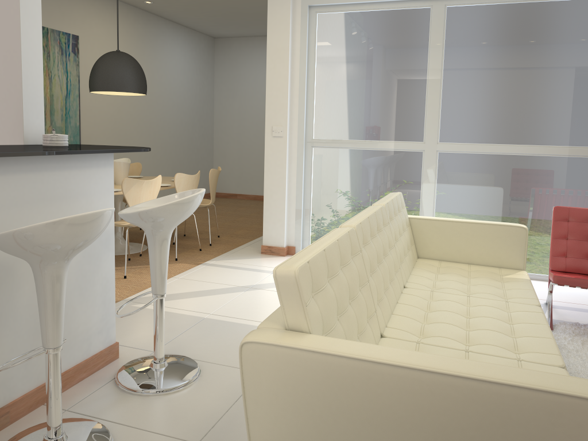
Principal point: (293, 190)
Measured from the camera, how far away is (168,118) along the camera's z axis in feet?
28.8

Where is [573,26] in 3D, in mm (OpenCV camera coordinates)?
(2501, -1472, 4552)

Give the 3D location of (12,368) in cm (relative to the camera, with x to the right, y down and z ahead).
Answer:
(-125, 79, 226)

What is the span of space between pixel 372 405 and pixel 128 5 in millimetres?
7591

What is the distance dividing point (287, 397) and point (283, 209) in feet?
13.4

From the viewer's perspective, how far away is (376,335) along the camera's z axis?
214cm

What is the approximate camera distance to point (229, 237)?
6.46m

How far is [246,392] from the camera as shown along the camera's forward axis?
1442mm

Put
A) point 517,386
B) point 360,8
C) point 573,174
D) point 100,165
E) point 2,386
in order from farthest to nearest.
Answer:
point 360,8
point 573,174
point 100,165
point 2,386
point 517,386

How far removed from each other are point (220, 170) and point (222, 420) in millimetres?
4039

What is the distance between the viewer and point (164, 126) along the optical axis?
8.68m

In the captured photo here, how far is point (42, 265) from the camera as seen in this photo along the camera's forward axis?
1.90 metres

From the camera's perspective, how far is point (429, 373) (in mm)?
1265

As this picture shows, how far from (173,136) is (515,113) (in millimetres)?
5935

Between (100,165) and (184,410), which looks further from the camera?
(100,165)

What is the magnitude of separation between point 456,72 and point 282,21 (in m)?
1.83

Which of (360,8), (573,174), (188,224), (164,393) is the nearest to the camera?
(164,393)

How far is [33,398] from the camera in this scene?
2.36 meters

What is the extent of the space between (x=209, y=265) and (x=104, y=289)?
226 cm

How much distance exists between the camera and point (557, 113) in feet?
15.3

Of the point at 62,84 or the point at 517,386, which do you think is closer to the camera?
the point at 517,386

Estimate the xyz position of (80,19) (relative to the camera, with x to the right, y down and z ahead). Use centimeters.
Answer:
(-282, -225, 671)
